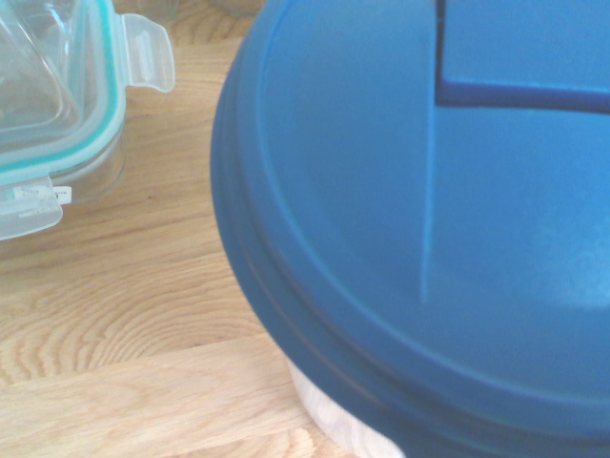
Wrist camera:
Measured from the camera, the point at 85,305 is 32.4 cm away.
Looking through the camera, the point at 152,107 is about 37.6 cm away.
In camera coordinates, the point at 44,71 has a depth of 29.9 cm.
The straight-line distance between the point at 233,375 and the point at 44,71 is 18.6 cm.
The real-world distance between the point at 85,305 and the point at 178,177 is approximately 9.3 cm.
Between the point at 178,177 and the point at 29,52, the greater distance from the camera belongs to the point at 178,177.
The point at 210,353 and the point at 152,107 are 16.6 cm apart.
